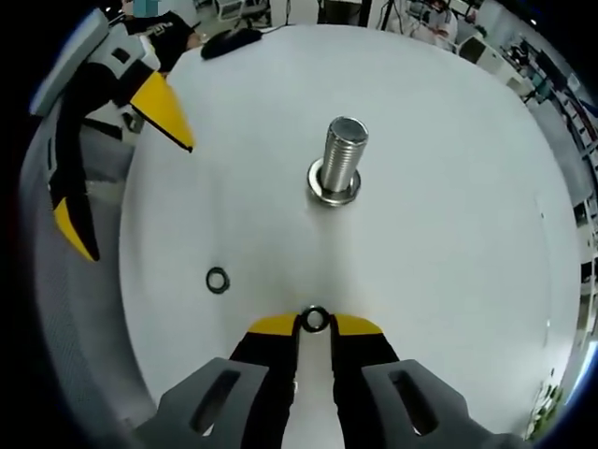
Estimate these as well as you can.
Input: Pixel (173, 263) or pixel (339, 316): which one is farther away from the camera?
Output: pixel (173, 263)
Input: From pixel (313, 350), how far is pixel (339, 316) in mm?
Output: 40 mm
Input: please estimate depth for pixel (334, 249)
(in mm)
Output: 134 mm
Input: What's the depth of pixel (313, 350) in this frame in mm?
Output: 117 mm
Input: What is the distance between the camera and pixel (309, 210) in mm?
Output: 141 mm
